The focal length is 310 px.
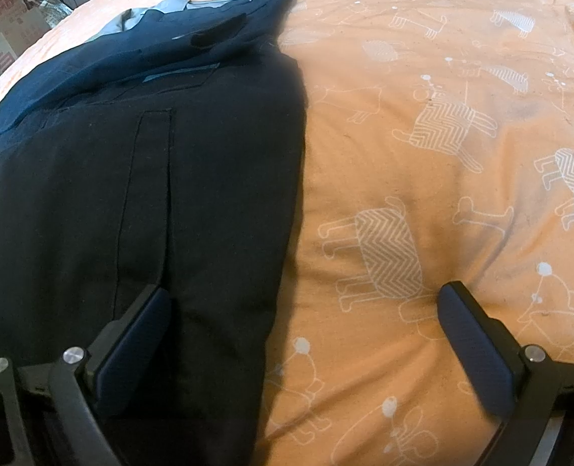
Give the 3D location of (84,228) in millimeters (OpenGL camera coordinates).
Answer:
(-101, -1, -128)

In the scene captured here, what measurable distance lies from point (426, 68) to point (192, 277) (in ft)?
0.570

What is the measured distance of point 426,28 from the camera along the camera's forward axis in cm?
17.9

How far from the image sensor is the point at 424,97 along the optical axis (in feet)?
0.458

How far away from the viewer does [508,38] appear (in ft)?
0.521

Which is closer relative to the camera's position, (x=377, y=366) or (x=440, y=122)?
(x=377, y=366)

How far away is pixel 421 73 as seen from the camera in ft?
0.499

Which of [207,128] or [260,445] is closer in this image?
[260,445]

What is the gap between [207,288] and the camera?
0.361 feet

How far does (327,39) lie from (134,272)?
20.2cm

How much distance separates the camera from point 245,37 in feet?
0.645

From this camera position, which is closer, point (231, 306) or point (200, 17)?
point (231, 306)

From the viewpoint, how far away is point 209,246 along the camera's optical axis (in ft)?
0.389

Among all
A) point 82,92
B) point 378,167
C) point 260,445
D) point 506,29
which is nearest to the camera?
point 260,445

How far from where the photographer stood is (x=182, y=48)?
196 millimetres

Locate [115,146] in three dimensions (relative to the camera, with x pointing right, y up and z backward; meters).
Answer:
(-0.101, 0.047, -0.152)

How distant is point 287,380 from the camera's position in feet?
0.314

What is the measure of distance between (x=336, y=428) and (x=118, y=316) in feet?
0.300

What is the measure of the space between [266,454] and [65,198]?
157mm

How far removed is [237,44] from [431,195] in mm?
178

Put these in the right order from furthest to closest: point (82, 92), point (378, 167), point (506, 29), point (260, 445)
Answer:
point (82, 92)
point (506, 29)
point (378, 167)
point (260, 445)

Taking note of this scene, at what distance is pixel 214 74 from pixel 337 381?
7.60 inches

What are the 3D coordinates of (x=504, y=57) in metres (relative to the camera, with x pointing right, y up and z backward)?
(0.153, 0.119, -0.147)
